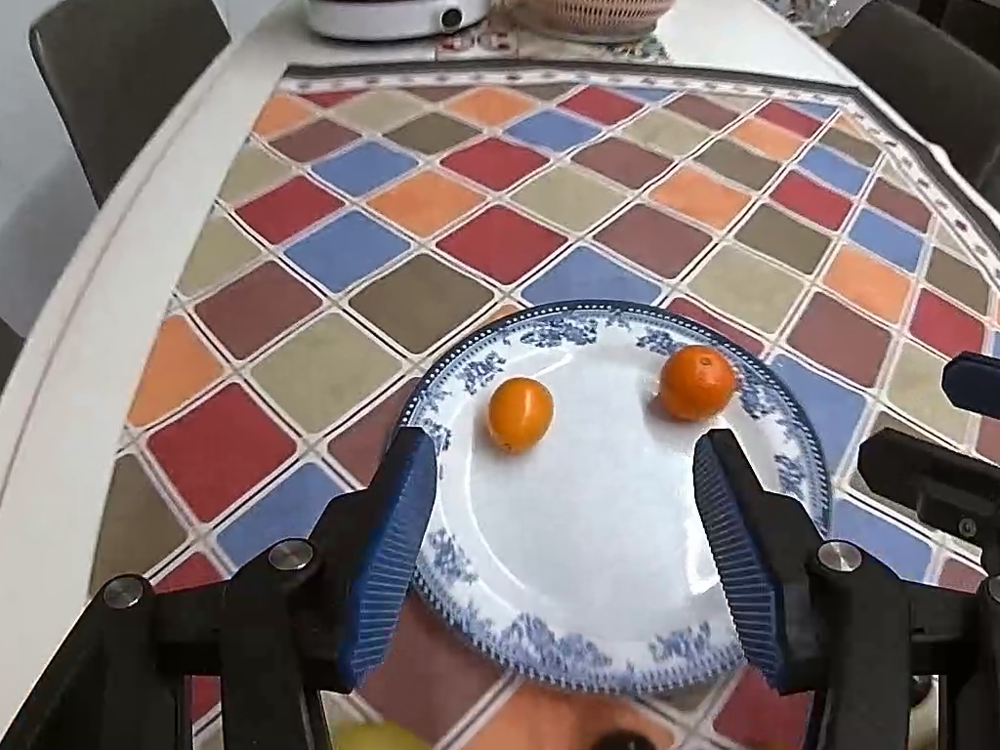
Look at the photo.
If someone said the smaller orange at (520, 413) is to the right of the larger orange at (696, 381) in this photo, would they be wrong?
=> yes
After trading the spots of the larger orange at (696, 381) and the smaller orange at (520, 413), which way would the smaller orange at (520, 413) have moved in the picture, left or right?
=> right
